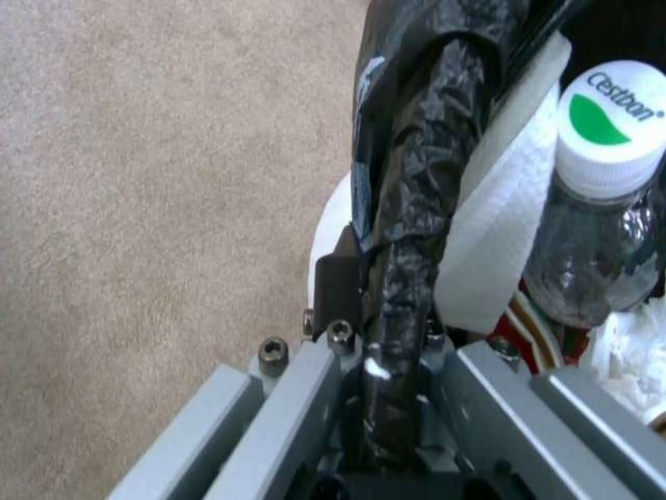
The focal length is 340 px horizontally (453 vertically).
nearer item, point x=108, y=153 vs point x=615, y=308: point x=615, y=308
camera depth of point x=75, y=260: 45.1cm
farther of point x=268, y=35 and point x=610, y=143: point x=268, y=35
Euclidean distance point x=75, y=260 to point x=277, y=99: 40.0cm
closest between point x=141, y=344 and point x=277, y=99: point x=141, y=344
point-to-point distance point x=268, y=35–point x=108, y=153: 37.8cm
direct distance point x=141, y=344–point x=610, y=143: 49.5cm
